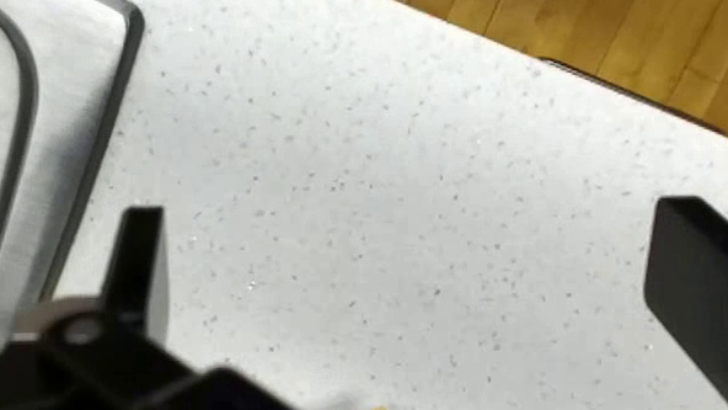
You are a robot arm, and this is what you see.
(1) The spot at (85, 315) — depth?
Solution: roughly 11.4 centimetres
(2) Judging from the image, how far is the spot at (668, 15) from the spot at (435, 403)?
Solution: roughly 96.4 centimetres
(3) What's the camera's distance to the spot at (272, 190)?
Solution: roughly 41.2 centimetres
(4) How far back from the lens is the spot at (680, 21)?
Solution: roughly 127.6 centimetres
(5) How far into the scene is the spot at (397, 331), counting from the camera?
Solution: roughly 44.2 centimetres
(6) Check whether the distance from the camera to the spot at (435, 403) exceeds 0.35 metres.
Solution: yes
